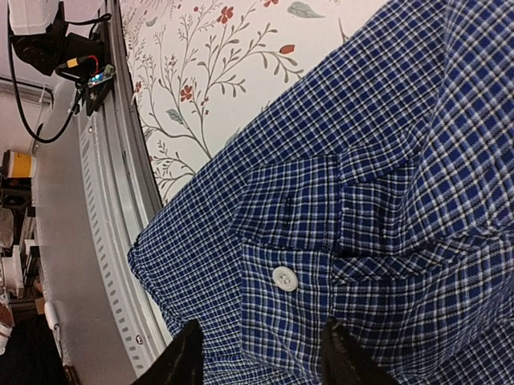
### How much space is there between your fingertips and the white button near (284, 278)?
Estimated at 27 mm.

